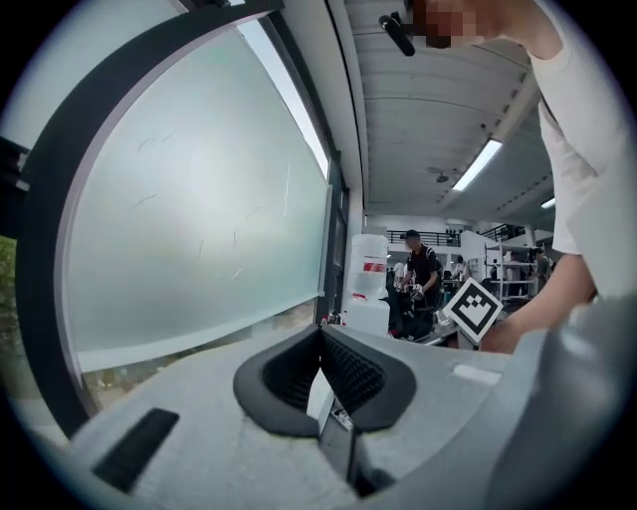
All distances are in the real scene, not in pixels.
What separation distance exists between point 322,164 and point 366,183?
4.947ft

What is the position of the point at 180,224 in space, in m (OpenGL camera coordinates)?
(-0.387, 0.079, -0.330)

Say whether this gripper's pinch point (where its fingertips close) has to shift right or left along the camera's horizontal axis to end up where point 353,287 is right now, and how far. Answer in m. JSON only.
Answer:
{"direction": "right", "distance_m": 0.247}

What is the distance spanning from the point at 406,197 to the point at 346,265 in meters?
2.467

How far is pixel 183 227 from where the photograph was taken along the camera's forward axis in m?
0.339

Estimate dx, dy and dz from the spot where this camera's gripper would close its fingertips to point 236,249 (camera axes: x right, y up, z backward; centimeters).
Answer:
(-32.8, 6.6, -43.2)

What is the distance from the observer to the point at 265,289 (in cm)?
72.5

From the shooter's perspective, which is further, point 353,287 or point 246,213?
point 353,287

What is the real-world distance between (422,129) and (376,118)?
2.190 feet

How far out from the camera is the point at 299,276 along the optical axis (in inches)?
43.63

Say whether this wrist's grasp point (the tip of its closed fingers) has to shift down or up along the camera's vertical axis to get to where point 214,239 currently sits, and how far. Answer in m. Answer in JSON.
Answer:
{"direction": "up", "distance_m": 0.098}

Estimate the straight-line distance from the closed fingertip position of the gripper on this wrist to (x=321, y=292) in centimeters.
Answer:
148.8

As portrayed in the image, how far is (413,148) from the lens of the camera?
1814mm

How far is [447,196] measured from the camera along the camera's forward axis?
107.18 inches

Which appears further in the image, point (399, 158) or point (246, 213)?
point (399, 158)

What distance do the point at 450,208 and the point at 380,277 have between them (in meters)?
4.049

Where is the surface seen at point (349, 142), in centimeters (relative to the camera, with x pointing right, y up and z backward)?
(39.7, 139.9, -163.7)

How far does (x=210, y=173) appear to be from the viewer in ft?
1.296

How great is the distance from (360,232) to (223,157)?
2.432 m

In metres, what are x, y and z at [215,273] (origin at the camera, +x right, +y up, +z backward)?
(-0.353, -0.071, -0.452)

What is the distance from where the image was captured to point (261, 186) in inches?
25.39

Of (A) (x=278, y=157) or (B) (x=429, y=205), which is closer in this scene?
(A) (x=278, y=157)

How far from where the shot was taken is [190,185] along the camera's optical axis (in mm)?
340

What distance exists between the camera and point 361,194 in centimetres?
270.4

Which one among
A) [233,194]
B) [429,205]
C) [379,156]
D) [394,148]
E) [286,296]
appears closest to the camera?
[233,194]

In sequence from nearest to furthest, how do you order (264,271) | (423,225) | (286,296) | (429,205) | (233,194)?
(233,194)
(264,271)
(286,296)
(429,205)
(423,225)

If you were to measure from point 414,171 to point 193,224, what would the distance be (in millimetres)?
3259
